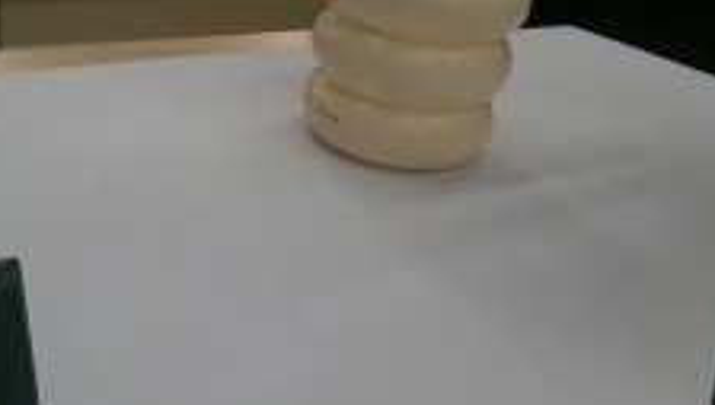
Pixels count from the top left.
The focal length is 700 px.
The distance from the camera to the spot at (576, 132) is 0.46 meters.
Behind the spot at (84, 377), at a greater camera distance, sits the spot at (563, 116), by 0.29 meters.
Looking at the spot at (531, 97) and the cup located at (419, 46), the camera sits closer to the cup located at (419, 46).
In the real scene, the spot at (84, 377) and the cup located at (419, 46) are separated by 0.21 meters, point to point.
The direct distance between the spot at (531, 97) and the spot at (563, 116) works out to 0.04 meters.
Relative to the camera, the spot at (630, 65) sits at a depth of 0.63 meters.
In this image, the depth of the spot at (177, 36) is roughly 1.67 meters.
